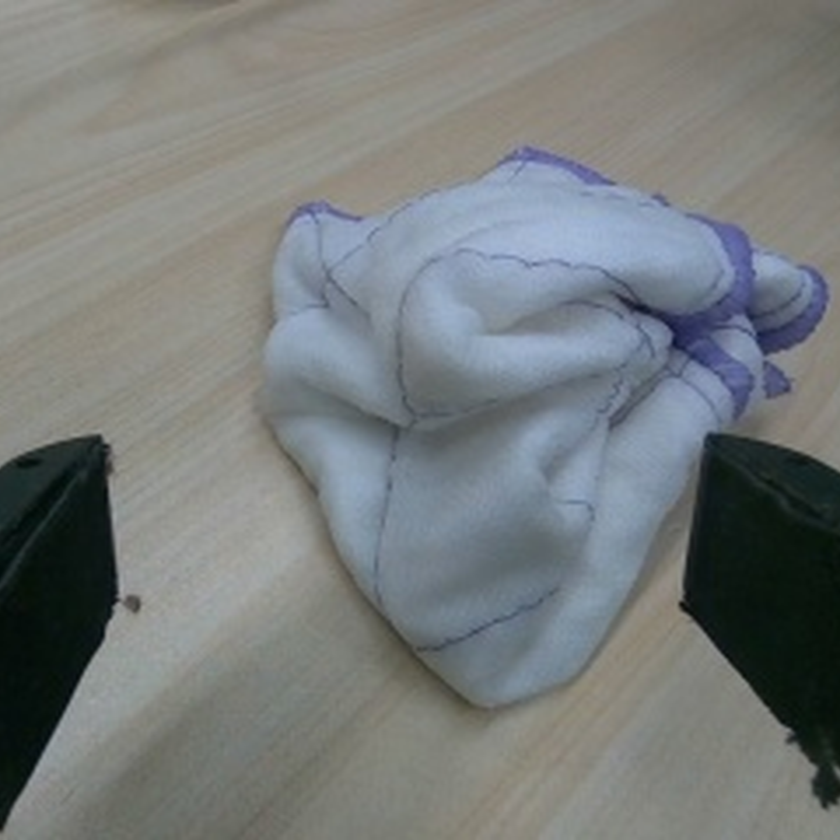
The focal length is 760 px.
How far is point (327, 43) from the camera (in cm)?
26.3
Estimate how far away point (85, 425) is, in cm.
15.9
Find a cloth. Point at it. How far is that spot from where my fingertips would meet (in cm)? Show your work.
Where the fingertips would meet: pixel (408, 471), depth ≈ 11.4 cm
Cloth: pixel (530, 323), depth ≈ 12.6 cm
Ahead = object depth - fingertip depth = 12.6 - 11.4 = 1.2 cm
Right of the fingertips ≈ 2.1 cm
Down from the fingertips ≈ -2.3 cm
Total distance = √(ahead² + right² + down²) = √(1.2² + 2.1² + (-2.3)²) = 3.3 cm
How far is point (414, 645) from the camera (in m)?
0.139
